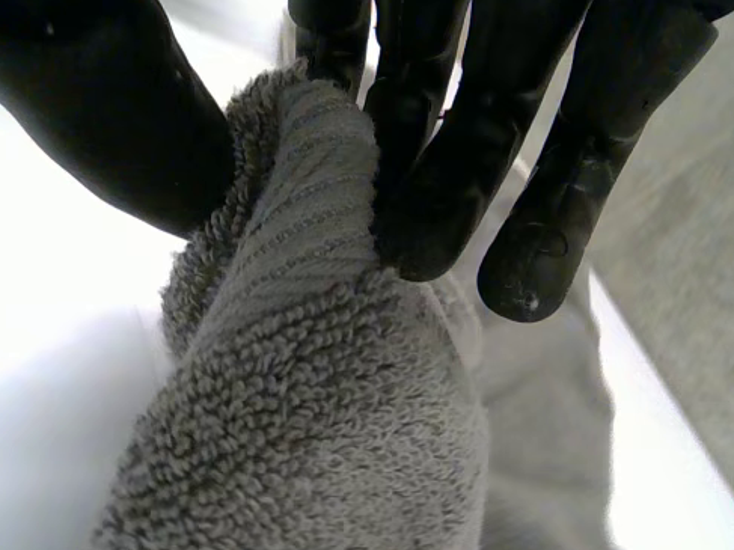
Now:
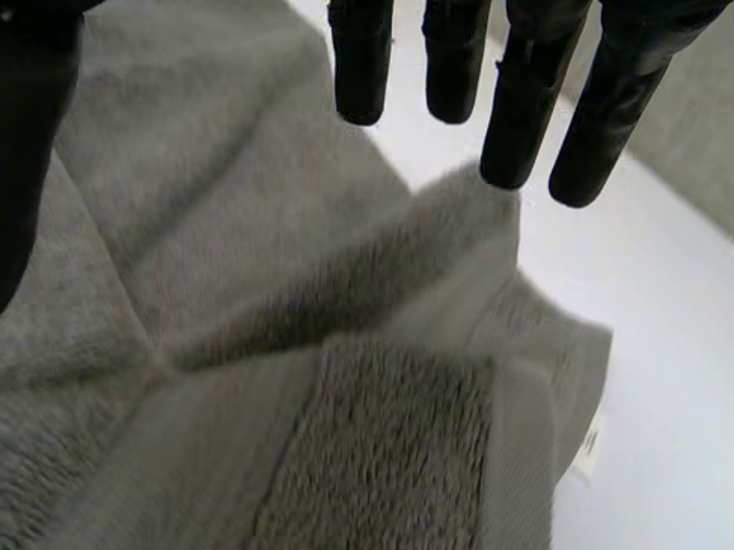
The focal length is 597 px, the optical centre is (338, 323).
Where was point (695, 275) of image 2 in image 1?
[650, 449]
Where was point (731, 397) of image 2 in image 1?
out of view
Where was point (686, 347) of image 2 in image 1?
[623, 515]
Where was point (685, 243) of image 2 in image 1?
[649, 417]
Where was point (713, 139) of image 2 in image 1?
[699, 331]
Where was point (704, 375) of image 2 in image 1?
[632, 547]
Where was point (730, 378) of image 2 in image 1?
out of view
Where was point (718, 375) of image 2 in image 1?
out of view
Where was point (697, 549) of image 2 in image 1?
out of view
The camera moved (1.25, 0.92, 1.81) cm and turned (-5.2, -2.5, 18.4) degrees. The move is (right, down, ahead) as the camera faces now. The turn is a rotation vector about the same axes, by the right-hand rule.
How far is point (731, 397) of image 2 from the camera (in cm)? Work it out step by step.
Match in image 1: out of view, so can't triangulate
Estimated depth: about 38.9 cm
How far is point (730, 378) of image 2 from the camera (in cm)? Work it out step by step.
Match in image 1: out of view, so can't triangulate
Estimated depth: about 40.1 cm
